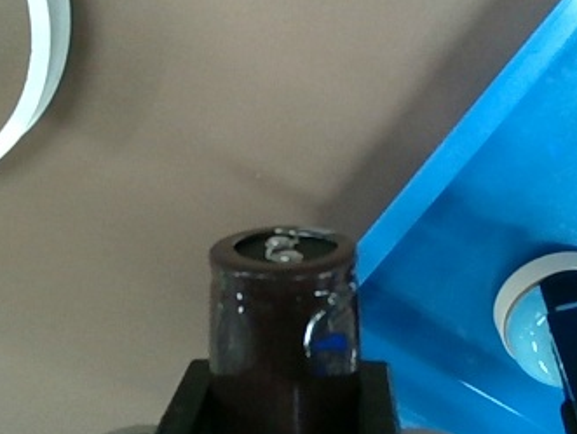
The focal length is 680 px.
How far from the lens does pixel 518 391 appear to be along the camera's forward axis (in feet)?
1.186

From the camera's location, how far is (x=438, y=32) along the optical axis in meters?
0.275

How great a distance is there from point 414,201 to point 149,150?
12.0cm

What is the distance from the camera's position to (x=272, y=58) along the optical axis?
0.284 m

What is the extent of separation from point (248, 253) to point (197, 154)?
175 mm

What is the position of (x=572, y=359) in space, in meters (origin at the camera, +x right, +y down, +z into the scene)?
(0.105, 0.053, 0.248)

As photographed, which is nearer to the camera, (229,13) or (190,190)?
(229,13)

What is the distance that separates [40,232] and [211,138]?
98 millimetres

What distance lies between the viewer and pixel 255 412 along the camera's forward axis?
5.28 inches

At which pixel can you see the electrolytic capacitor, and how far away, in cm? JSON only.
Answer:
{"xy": [276, 337], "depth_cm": 12.9}

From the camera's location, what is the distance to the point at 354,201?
31.5 centimetres

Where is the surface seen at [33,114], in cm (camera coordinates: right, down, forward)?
(-10.2, -4.2, 27.5)

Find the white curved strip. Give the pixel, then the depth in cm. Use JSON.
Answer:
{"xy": [44, 39], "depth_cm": 25.9}

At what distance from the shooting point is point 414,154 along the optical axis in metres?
0.302

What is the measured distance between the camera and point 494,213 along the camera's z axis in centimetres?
31.2

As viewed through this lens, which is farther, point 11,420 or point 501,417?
point 11,420

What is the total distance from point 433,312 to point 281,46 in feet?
0.504

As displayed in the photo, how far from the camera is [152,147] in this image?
12.04 inches

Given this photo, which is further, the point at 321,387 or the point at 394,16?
the point at 394,16
